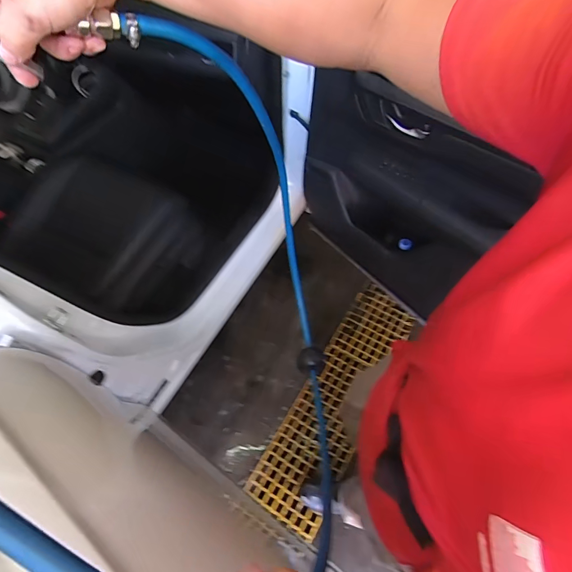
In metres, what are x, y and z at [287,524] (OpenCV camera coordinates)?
(0.005, 0.812, 1.231)

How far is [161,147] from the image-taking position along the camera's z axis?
1.47 m

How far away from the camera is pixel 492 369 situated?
0.815ft

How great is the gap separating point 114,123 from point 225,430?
1.25 meters

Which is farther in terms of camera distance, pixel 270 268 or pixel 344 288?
pixel 344 288

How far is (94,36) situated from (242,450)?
1340 mm

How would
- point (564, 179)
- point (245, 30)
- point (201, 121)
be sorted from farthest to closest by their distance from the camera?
point (201, 121) → point (245, 30) → point (564, 179)

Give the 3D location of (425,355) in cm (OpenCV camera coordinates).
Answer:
(15.0, 7.4, 38.3)

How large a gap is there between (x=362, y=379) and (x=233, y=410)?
1.766 feet

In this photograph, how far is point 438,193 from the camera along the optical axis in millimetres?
839

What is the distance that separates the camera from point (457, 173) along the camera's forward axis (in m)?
0.82

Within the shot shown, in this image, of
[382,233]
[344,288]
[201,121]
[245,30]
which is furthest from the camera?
[344,288]

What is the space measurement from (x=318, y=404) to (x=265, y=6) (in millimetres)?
1364

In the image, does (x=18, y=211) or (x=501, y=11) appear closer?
(x=501, y=11)

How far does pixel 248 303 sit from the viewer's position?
5.409 ft

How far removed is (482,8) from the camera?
22.4cm

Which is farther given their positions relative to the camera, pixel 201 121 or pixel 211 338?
pixel 201 121

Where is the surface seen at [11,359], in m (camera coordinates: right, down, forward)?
(-0.414, 0.110, 0.544)

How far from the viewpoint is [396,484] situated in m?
0.39

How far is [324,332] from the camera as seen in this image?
77.14 inches

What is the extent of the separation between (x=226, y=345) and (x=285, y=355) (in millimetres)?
264

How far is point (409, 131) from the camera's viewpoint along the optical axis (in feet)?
2.77

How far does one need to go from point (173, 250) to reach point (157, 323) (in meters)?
0.28
